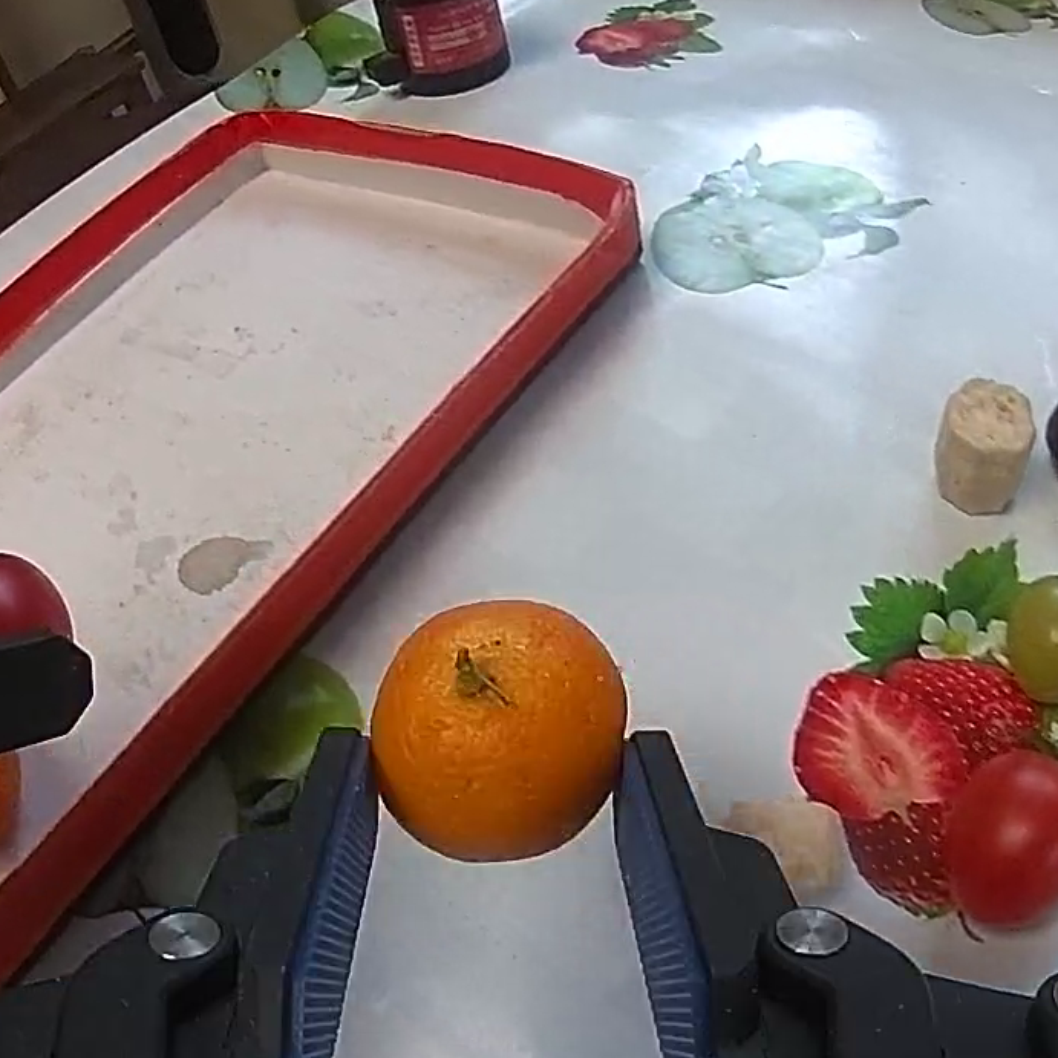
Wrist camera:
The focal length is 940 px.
1. Using only one horizontal arrow key, which one, left or right, walks a crosshair from the red tomato near (1020,816) onto the orange near (502,700)?
left
2. If you average the pixel positions of the red tomato near (1020,816) and the orange near (502,700), is the result to the right or left of the orange near (502,700)?
right
